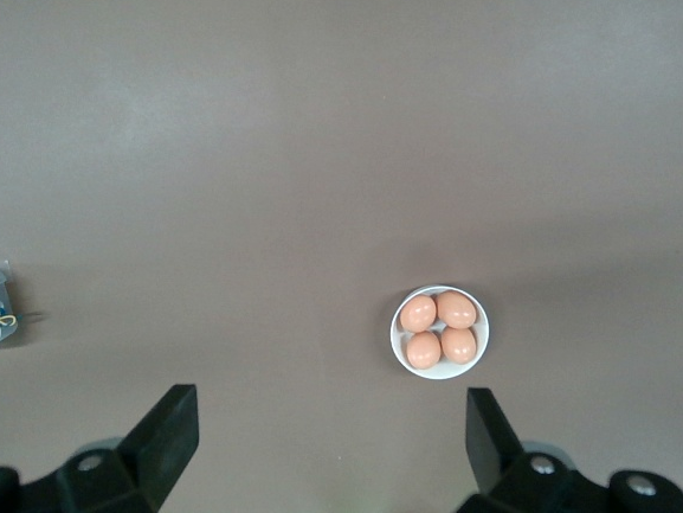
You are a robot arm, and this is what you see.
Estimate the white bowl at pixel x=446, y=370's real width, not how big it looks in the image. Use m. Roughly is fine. 0.12 m
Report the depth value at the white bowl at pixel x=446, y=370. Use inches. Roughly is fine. 22 in
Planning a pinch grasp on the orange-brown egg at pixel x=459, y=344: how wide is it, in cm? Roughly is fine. 4 cm
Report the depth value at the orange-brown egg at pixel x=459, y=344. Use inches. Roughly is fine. 21 in
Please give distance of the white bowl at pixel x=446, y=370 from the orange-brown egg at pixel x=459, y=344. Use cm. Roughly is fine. 4 cm
